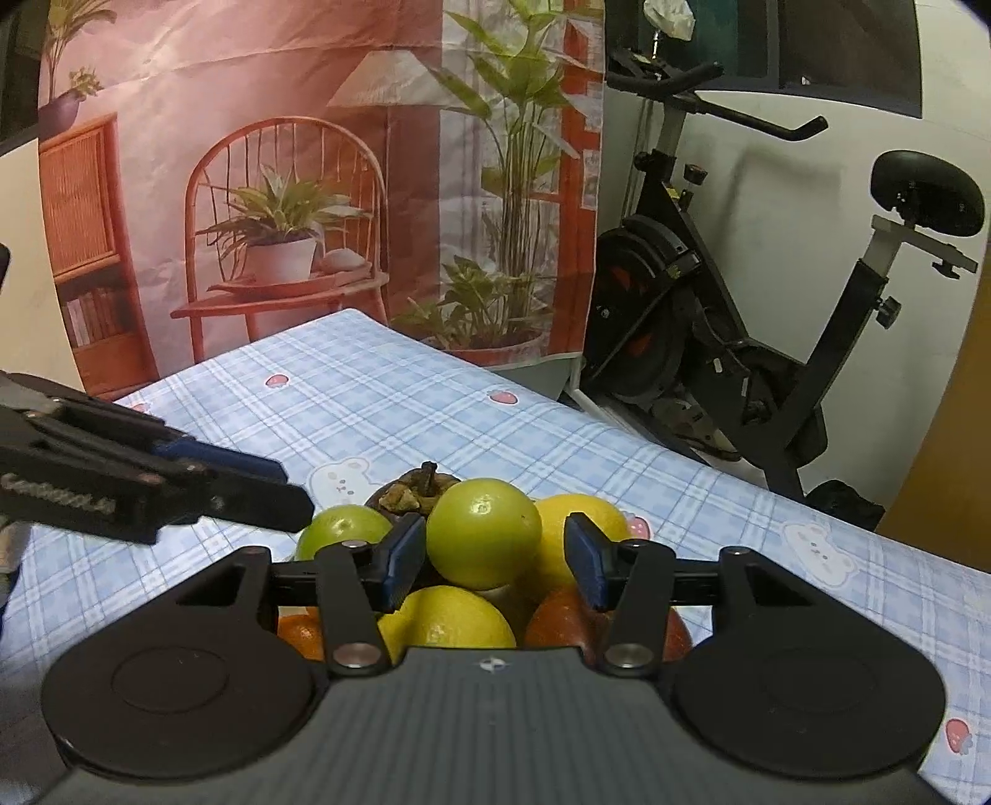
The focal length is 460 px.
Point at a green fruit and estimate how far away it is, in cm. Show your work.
Location: (483, 526)
Opposite edges: (484, 478), (484, 589)
Size in the image = 589 - 478 = 111 px
Real size ~ 4.3 cm
Distance from the camera = focal length * real size / size in the image = 460 * 4.3 / 111 = 17.8 cm
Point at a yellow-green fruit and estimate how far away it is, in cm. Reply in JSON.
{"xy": [445, 616], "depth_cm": 15.2}
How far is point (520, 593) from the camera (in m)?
0.185
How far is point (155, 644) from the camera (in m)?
0.047
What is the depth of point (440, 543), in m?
0.170
